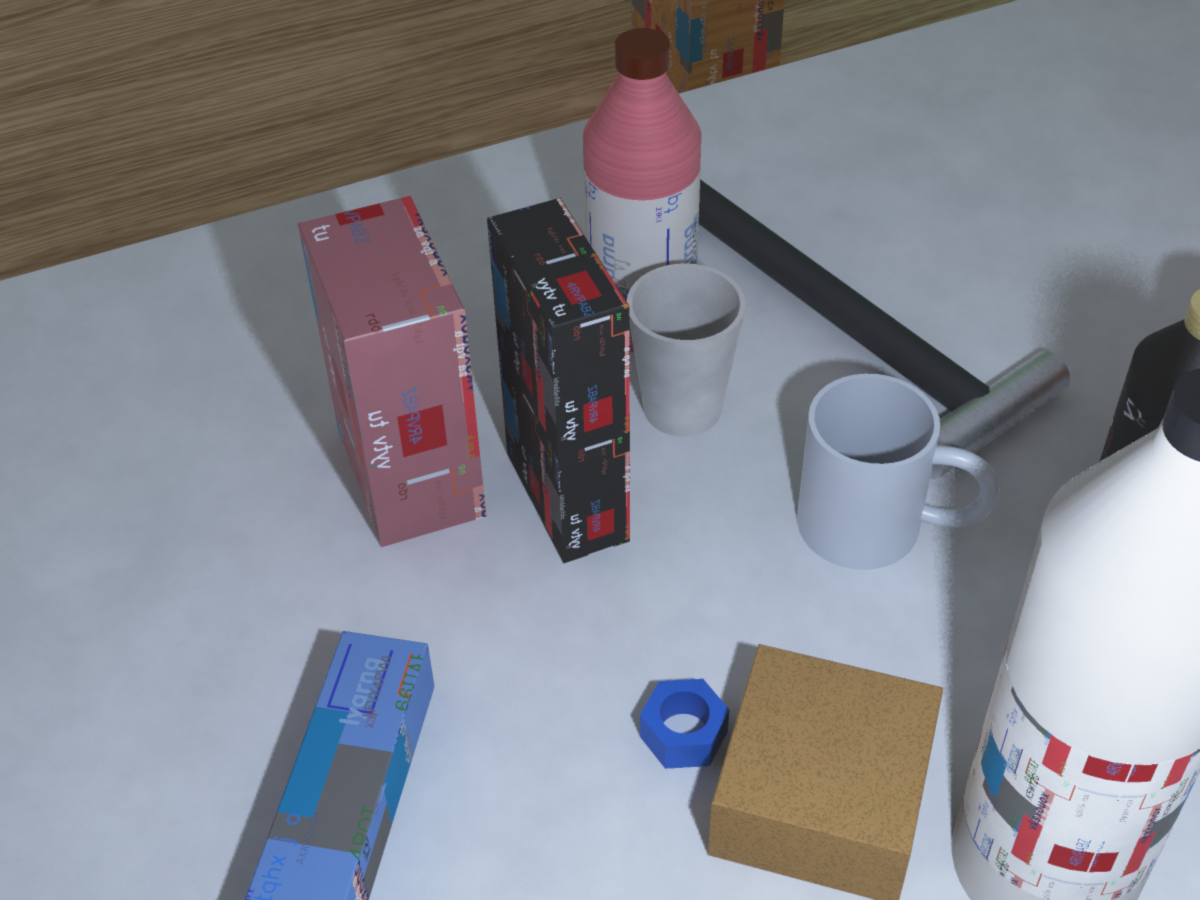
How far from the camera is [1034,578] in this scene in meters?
0.611

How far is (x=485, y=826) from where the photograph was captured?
2.574 ft

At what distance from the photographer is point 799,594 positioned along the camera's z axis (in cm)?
87.6

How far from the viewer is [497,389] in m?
0.985

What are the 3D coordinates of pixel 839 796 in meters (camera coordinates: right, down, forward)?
(0.109, 0.157, 0.737)

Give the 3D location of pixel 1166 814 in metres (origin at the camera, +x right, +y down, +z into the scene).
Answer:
(0.232, 0.149, 0.665)

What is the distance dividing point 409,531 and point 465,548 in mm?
32

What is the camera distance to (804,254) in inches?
40.50

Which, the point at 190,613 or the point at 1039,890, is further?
the point at 190,613

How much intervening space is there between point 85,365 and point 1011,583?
1.868 feet

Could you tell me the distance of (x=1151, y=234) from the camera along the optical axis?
3.518 feet

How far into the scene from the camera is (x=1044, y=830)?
2.218 feet

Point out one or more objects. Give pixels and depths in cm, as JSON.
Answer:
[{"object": "cup", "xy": [684, 367], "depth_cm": 90.3}]

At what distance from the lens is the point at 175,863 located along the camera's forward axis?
0.774 meters

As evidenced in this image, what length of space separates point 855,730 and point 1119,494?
0.763ft

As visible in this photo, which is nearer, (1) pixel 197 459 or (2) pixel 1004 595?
(2) pixel 1004 595

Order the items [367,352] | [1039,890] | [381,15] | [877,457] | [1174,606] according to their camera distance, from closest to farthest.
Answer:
[1174,606] → [1039,890] → [367,352] → [877,457] → [381,15]

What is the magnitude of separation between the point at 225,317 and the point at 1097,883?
624mm
